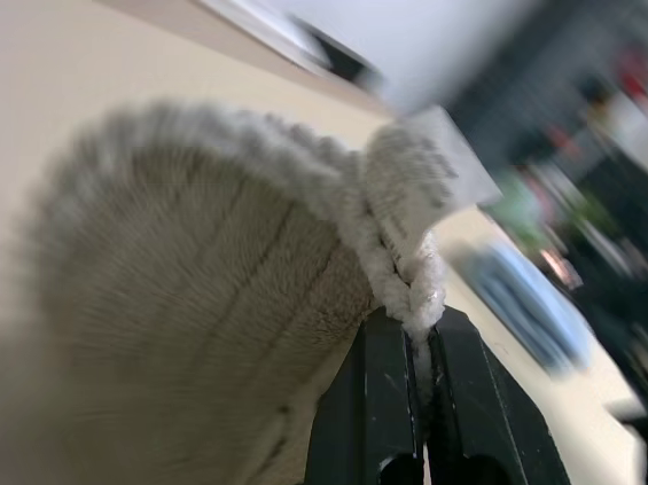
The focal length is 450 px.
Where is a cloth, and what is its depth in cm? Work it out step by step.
Pixel: (506, 280)
Edges: (482, 251), (585, 367)
Size in pixels = sqrt((585 - 482)^2 + (367 - 251)^2) = 155 px
True size: about 16.1 cm
Distance from the camera = focal length * true size / size in pixels = 450 * 16.1 / 155 = 46.7 cm
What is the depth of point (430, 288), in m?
0.08
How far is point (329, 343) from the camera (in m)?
0.10
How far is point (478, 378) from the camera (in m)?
0.07
